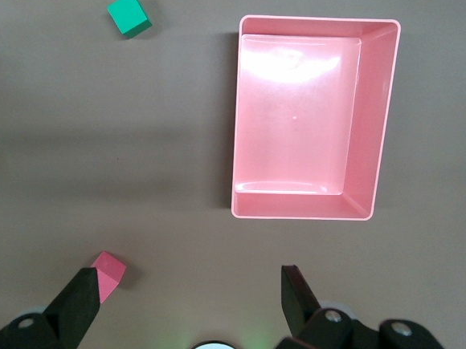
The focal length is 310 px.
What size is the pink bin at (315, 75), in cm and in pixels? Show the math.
Actual span ~ 32.5 cm
Edge pixels: (311, 218), (320, 17)
Span in pixels = sqrt((320 - 311)**2 + (218 - 17)**2) = 201 px
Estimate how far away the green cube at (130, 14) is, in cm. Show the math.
Actual span ~ 5.1 cm
Edge pixels: (115, 24), (142, 8)
Span in pixels = sqrt((142 - 115)**2 + (24 - 8)**2) = 31 px
Distance = focal length * actual span / span in pixels = 310 * 5.1 / 31 = 51.0 cm
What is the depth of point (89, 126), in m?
0.59
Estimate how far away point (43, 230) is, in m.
0.64
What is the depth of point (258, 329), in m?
0.70
